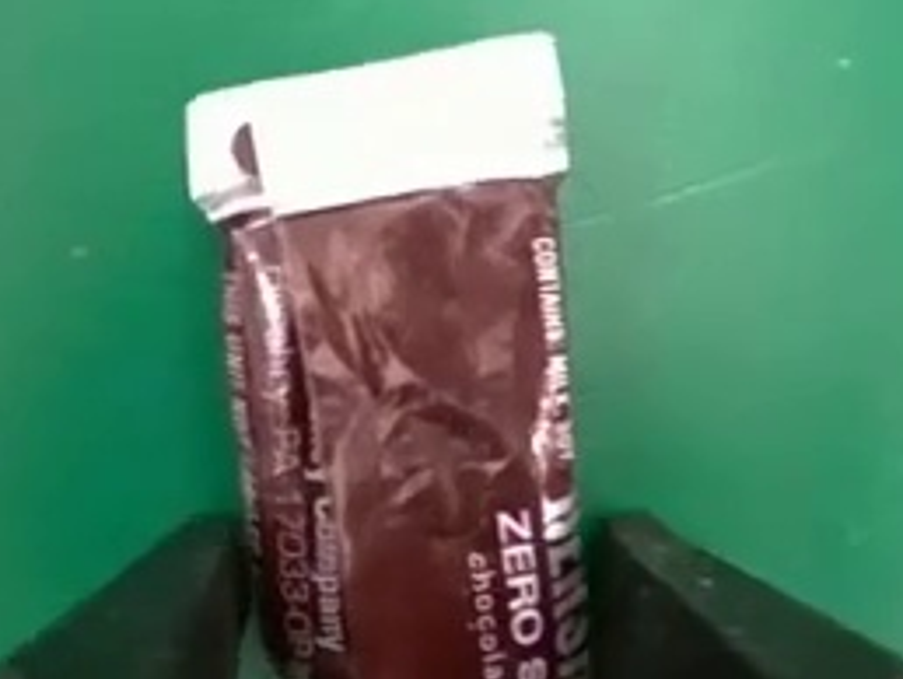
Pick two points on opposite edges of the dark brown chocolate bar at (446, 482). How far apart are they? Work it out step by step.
True size ~ 2.6 cm
Edges: (246, 496), (571, 474)
Apparent size = sqrt((571 - 246)**2 + (496 - 474)**2) = 326 px
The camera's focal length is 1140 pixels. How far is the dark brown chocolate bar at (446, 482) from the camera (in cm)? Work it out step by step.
Depth = focal length * true size / apparent size = 1140 * 2.6 / 326 = 9.1 cm
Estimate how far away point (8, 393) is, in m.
0.100
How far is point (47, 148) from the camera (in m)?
0.097
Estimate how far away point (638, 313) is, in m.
0.099
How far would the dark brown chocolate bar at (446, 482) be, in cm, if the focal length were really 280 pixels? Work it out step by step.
Depth = focal length * true size / apparent size = 280 * 2.6 / 326 = 2.2 cm
